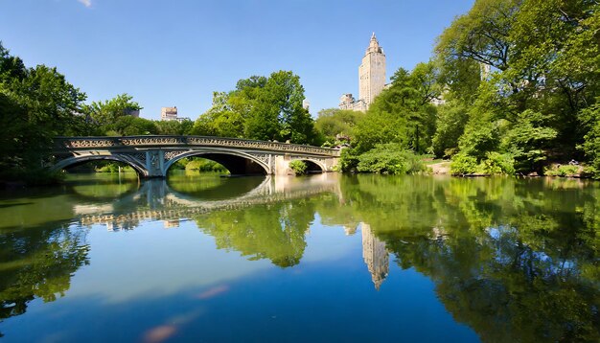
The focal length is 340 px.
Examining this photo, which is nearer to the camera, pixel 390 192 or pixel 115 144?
pixel 390 192

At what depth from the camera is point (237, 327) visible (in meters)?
2.93

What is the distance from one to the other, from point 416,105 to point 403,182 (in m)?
20.1

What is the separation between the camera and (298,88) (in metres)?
38.9

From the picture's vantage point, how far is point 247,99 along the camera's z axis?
4528 centimetres

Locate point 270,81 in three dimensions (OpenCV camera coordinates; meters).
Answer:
(-3.34, -10.24, 38.59)

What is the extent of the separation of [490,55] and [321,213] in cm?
2280

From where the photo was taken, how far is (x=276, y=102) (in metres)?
38.0

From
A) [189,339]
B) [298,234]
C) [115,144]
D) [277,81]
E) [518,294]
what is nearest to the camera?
[189,339]

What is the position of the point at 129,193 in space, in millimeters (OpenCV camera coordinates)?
(-8029, 1018, 15945)

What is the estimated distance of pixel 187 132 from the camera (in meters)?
54.9

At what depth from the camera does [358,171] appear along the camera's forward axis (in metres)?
32.6

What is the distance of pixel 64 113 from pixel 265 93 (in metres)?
19.3

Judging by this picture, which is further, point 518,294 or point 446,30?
point 446,30

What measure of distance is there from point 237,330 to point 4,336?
1.95 m

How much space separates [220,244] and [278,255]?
4.13 feet

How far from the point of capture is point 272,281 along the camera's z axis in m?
4.00

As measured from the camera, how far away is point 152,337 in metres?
2.78

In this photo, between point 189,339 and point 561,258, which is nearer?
point 189,339

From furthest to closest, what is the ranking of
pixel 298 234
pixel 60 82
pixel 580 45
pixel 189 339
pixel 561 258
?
pixel 60 82
pixel 580 45
pixel 298 234
pixel 561 258
pixel 189 339

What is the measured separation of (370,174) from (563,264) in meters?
24.3

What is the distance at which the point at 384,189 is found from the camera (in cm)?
1473

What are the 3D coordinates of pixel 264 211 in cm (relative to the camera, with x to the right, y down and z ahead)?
(-100, 110, 938)
